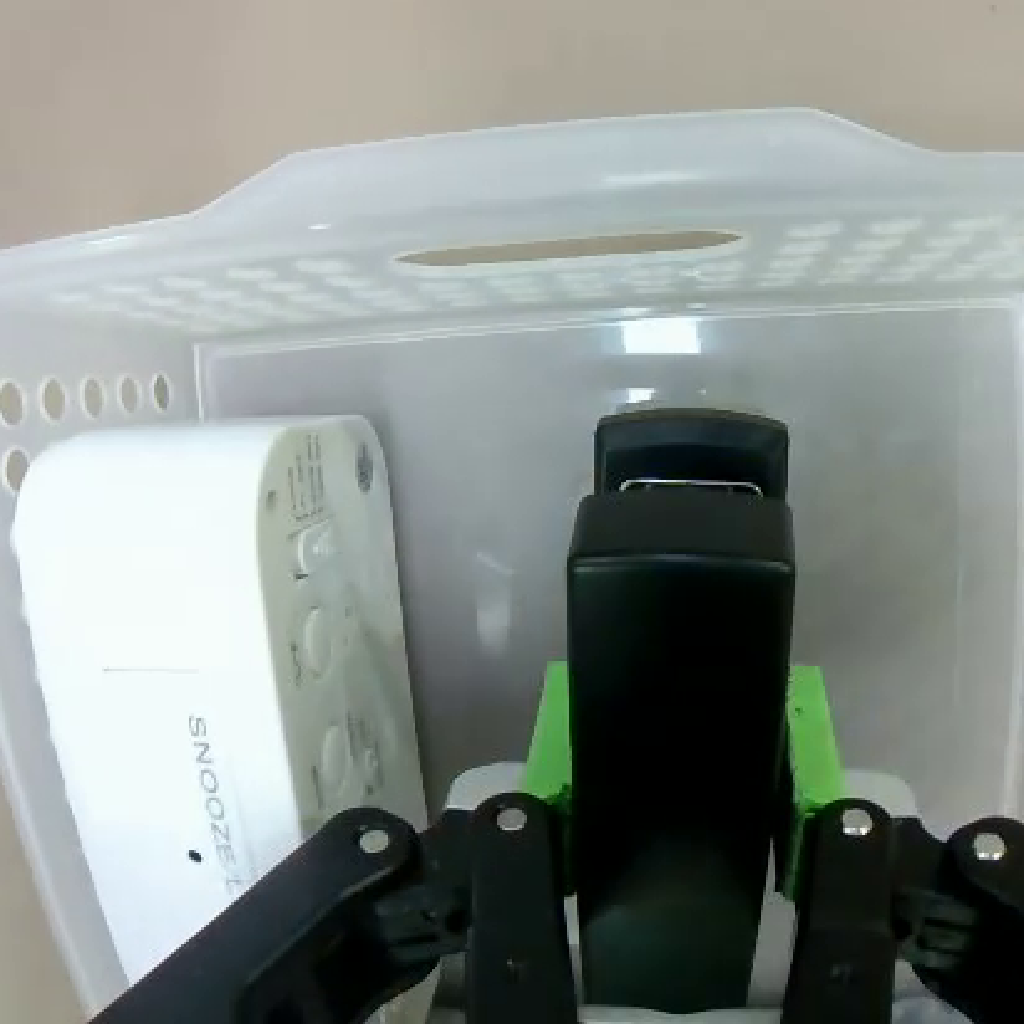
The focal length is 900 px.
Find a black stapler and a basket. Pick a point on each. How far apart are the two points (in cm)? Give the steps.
Black stapler: pixel (677, 580), depth: about 10.5 cm
Basket: pixel (580, 180), depth: about 12.0 cm
Offset across the image: about 5.3 cm
Depth offset = 12.0 - 10.5 = 1.5 cm
Total distance = sqrt(offset across the image^2 + depth offset^2) = sqrt(5.3^2 + 1.5^2) = 5.5 cm
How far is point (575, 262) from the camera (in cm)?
15.4
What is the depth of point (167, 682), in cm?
13.2
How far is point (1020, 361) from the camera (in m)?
0.188
